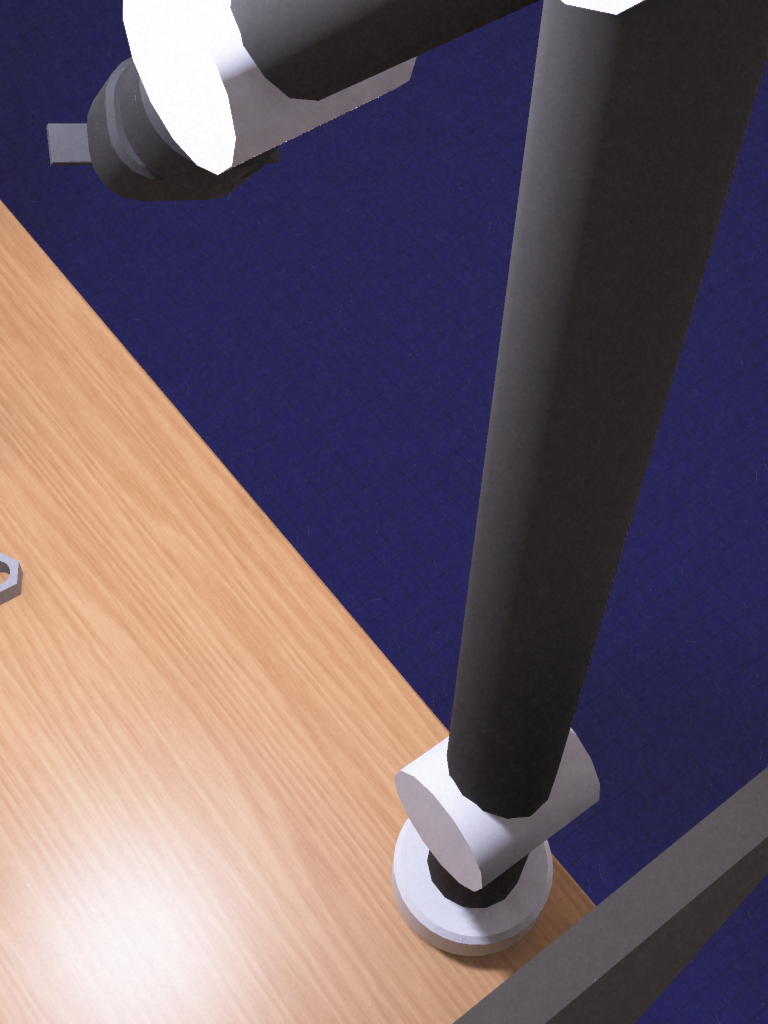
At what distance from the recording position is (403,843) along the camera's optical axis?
0.900 metres

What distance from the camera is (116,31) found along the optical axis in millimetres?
2740

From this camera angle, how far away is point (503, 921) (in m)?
0.876

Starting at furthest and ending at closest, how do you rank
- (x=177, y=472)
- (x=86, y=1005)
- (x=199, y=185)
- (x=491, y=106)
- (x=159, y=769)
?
(x=491, y=106) > (x=177, y=472) > (x=159, y=769) > (x=86, y=1005) > (x=199, y=185)

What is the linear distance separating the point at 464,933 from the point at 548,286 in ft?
1.840

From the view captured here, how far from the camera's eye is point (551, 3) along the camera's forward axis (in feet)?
1.167

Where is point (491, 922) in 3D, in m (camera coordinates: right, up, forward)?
(0.067, -0.258, 0.876)

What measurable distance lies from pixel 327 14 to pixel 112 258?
2.055 m

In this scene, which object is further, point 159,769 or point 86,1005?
point 159,769

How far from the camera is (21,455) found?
1.089m

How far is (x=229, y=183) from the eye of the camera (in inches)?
25.61

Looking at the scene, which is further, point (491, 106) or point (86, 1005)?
point (491, 106)

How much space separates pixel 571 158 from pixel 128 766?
0.679 metres

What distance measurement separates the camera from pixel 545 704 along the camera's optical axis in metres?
0.634

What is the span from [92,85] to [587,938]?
2435mm

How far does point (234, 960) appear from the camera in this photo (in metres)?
0.891

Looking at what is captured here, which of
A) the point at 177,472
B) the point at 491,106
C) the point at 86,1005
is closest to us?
the point at 86,1005

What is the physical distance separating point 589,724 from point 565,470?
1564 millimetres

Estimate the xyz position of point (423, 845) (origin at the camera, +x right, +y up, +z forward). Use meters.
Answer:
(0.025, -0.215, 0.900)

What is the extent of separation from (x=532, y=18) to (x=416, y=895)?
7.585ft

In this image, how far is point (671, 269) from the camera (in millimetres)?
404

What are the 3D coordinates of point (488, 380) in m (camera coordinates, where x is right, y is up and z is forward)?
(0.174, 0.219, 2.320)

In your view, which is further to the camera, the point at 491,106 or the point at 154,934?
the point at 491,106
